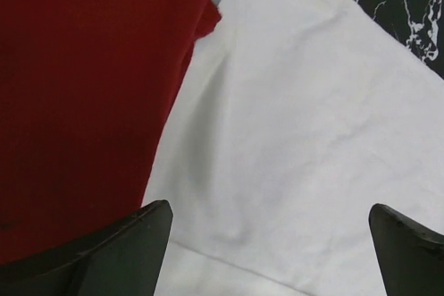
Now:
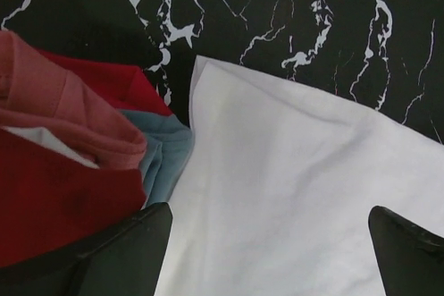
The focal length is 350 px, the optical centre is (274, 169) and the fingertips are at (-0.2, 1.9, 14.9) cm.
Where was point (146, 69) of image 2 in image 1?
out of view
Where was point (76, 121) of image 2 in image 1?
out of view
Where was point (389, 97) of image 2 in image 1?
out of view
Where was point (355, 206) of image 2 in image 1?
[337, 70]
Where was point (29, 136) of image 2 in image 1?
out of view
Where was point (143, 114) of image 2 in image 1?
out of view
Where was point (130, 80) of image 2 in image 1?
out of view
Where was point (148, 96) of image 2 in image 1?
out of view
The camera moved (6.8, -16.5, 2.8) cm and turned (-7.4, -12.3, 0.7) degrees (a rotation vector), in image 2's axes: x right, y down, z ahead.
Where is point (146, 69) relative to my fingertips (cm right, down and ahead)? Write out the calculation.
Match in image 1: out of view, so can't triangulate
Depth by eye ≈ 21.9 cm
Right of the camera = (x - centre x) · depth / focal length = (146 - 274) · 21.9 / 350 = -8.0 cm
Down from the camera = (y - centre y) · depth / focal length = (69 - 169) · 21.9 / 350 = -6.3 cm
From the fingertips = (right, down, depth) - fingertips = (-8.0, -6.3, 21.9) - (-0.2, 1.9, 14.9) = (-7.8, -8.2, 7.0) cm
Between the fingers? no
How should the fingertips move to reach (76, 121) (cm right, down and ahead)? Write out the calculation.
Match in image 1: out of view, so can't triangulate
Depth by eye ≈ 16.7 cm
Right of the camera ≈ -9.6 cm
Down from the camera ≈ -2.3 cm
From the fingertips = (right, down, depth) - fingertips = (-9.6, -2.3, 16.7) - (-0.2, 1.9, 14.9) = (-9.4, -4.2, 1.8) cm
Between the fingers? no
